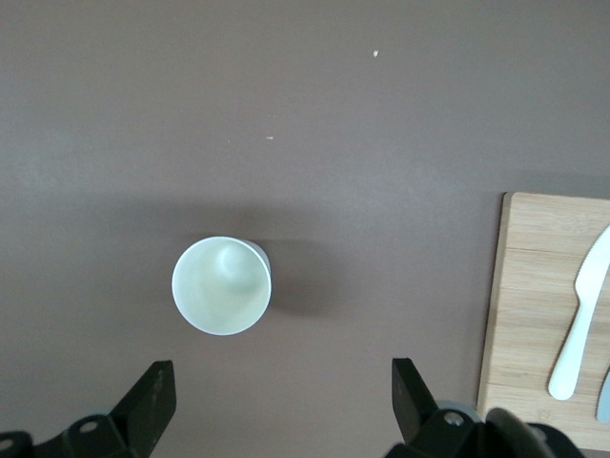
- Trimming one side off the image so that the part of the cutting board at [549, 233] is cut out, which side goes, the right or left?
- right
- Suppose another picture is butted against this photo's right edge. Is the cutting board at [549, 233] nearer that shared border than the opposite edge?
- yes
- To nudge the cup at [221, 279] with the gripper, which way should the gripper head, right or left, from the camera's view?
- left
